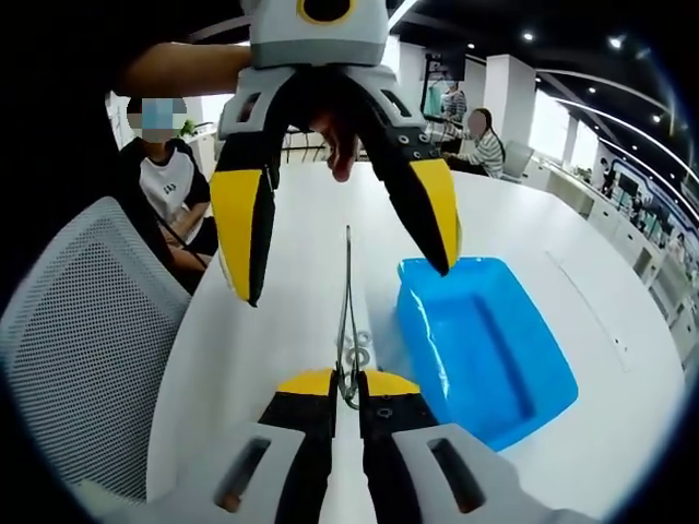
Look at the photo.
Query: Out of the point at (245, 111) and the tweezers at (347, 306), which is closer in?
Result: It looks like the point at (245, 111) is nearer.
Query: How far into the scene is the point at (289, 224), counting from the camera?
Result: Approximately 34.5 cm.
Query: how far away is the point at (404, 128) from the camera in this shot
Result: Approximately 9.5 cm.
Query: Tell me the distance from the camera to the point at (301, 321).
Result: That's 20.9 cm.
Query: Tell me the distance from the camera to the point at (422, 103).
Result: Approximately 143.3 cm.
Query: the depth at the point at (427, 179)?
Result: Roughly 8.8 cm from the viewpoint.
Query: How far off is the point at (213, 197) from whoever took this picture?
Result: The camera is 7.2 cm from the point at (213, 197).
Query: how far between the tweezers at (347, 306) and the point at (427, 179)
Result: Roughly 16.0 cm in a straight line.
